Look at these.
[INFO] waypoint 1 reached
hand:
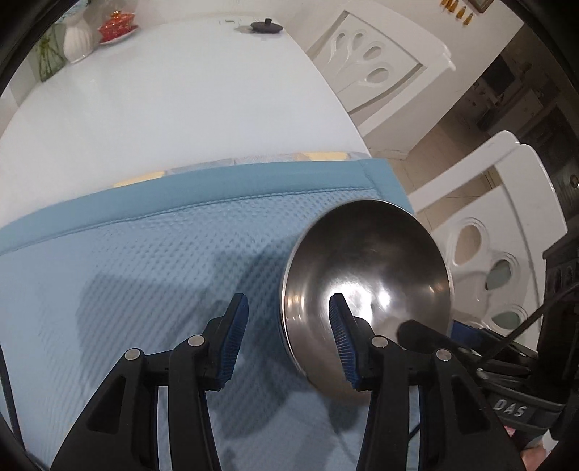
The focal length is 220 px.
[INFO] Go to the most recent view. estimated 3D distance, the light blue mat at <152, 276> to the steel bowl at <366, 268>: 14.8 centimetres
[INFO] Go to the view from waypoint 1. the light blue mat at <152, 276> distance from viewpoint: 13.4 centimetres
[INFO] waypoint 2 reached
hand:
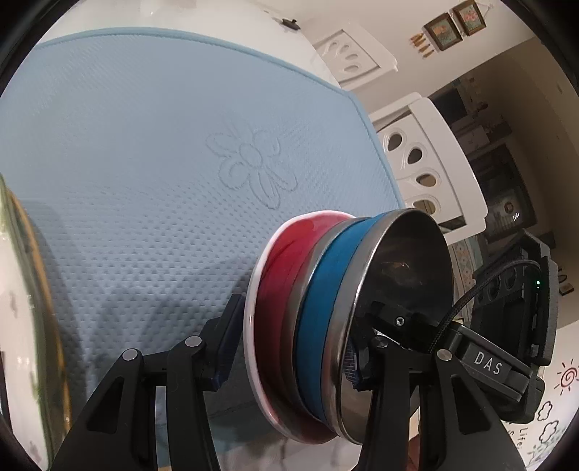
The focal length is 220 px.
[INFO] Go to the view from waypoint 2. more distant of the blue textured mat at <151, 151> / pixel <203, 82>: Pixel <203, 82>
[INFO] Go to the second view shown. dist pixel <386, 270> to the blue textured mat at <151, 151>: 19.3 centimetres
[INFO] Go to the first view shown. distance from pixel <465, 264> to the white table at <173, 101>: 41.1 centimetres
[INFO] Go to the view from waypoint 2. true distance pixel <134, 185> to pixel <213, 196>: 6.4 centimetres
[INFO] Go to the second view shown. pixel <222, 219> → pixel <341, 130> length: 26.3 centimetres
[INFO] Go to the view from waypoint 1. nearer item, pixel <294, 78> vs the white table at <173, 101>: The white table at <173, 101>
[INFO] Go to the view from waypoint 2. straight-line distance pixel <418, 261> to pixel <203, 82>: 27.1 centimetres
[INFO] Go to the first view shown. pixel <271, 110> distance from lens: 22.9 centimetres
